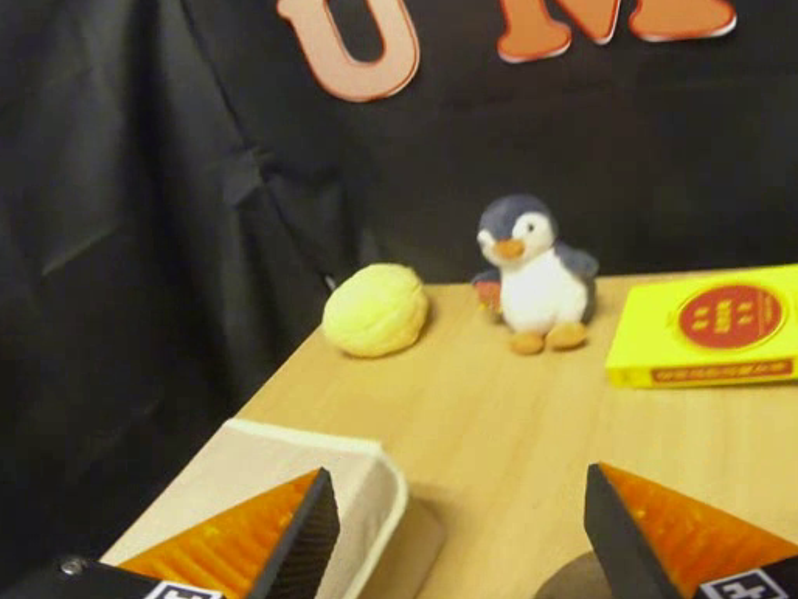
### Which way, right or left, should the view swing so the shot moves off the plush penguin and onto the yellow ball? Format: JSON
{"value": "left"}

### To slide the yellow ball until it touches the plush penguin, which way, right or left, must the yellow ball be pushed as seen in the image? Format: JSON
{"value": "right"}

